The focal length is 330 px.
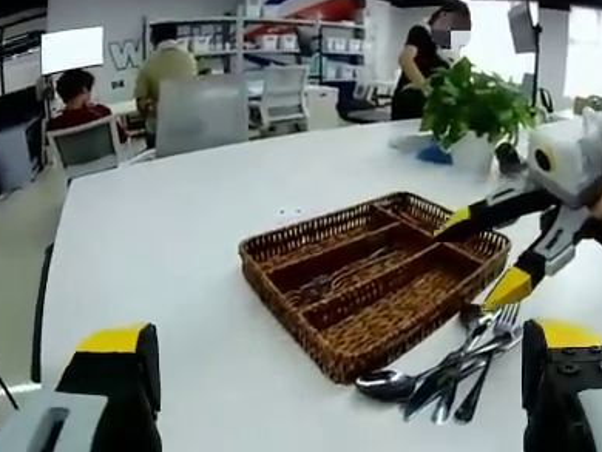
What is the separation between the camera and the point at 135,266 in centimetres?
48.2

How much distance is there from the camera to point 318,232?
53.7 cm

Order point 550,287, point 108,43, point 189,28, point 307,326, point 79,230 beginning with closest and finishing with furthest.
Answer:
point 307,326, point 550,287, point 79,230, point 108,43, point 189,28

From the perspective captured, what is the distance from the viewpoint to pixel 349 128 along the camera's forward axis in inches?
53.26

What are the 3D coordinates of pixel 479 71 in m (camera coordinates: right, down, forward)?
(0.516, -0.439, 0.757)

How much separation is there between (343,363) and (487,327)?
20.2 centimetres

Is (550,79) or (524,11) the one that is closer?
(524,11)

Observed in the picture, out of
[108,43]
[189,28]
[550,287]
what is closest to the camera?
[550,287]

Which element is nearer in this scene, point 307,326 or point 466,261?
point 307,326

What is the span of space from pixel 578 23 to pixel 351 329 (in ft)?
19.53

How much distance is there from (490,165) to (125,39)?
16.086 feet

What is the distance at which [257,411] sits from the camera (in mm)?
279

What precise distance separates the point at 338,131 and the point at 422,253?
3.178 ft

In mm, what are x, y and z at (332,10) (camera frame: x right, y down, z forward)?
(505, -3836, 4830)

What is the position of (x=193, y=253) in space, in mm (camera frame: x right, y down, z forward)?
(-180, 49, 524)

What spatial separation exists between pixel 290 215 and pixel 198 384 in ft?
1.32

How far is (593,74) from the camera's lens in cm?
302.6

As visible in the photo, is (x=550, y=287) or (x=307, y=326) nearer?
(x=307, y=326)

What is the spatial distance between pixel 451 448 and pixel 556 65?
5.87 meters

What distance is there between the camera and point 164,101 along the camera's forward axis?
139.2 centimetres

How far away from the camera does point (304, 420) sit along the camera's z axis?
271mm

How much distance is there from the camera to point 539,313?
0.35 meters

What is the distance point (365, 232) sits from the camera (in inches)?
22.34
